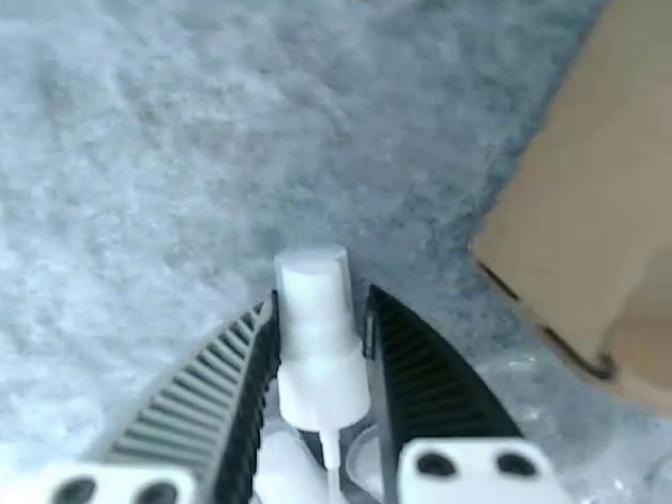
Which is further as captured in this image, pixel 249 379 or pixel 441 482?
pixel 249 379

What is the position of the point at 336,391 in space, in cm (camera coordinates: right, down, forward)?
(0.0, 3.5, 12.0)

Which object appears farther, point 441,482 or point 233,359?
point 233,359

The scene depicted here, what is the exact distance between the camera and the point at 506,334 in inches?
5.00

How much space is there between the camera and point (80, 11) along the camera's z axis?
9.8 centimetres

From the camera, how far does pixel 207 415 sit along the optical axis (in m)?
0.09

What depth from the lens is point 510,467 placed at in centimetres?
7.4

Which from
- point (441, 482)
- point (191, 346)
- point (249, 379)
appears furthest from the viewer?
point (191, 346)

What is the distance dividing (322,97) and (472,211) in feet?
0.14

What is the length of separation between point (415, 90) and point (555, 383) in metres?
0.09

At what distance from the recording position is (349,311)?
0.12 meters

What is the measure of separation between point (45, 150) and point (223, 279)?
0.159ft

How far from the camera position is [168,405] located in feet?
0.29

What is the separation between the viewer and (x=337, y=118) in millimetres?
106

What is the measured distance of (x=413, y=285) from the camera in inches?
4.74

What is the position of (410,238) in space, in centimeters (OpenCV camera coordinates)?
(1.8, -0.3, 11.6)

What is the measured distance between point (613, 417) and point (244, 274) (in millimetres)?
111
